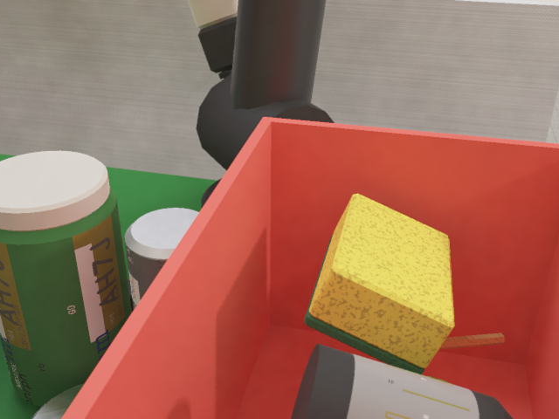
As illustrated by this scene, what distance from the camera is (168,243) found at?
34.9 cm

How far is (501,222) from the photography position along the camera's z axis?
1.341 ft

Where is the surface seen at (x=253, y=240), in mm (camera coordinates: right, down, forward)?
(-16, 19, 401)

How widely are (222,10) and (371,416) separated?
1.497 feet

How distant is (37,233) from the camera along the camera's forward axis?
13.84 inches

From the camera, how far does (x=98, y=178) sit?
1.232ft

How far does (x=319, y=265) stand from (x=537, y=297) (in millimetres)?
147

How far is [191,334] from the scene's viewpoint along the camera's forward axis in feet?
0.971

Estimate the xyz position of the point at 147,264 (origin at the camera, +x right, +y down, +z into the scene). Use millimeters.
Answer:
(-72, 30, 348)

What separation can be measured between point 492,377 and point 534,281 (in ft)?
0.249

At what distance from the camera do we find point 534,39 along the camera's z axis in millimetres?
732

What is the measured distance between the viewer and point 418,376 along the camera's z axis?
264mm

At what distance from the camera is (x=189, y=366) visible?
29.8 cm

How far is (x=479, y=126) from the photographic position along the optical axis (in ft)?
2.608

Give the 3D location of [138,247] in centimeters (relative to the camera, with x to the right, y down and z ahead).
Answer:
(-7.7, 2.1, 34.9)

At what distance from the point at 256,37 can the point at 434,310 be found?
0.284m

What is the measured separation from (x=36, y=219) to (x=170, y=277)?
0.124 m
